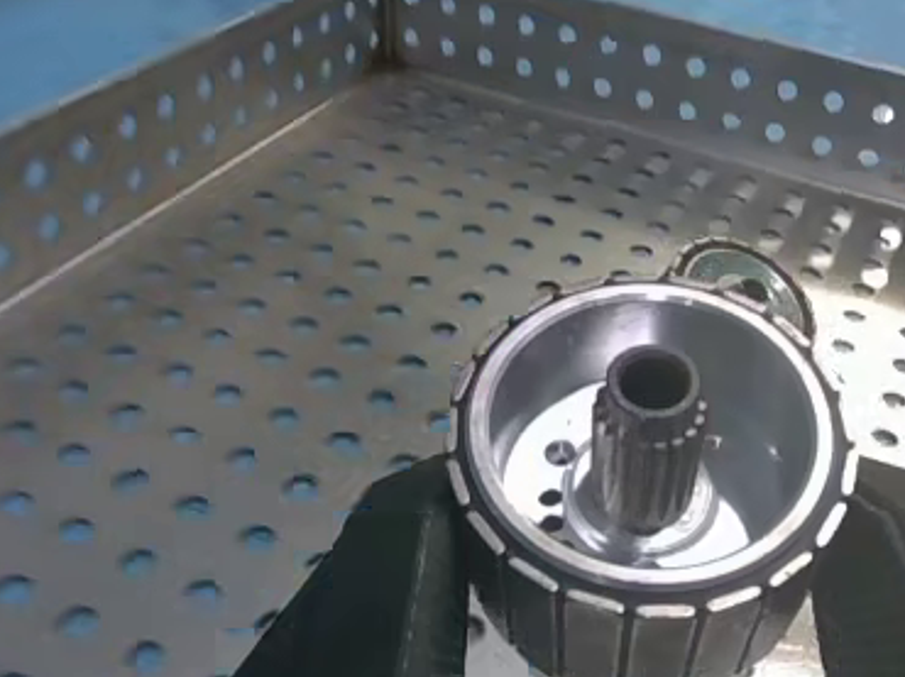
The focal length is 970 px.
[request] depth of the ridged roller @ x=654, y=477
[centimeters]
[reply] 9 cm or so.
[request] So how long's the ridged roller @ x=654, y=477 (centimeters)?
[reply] 2 cm end to end.
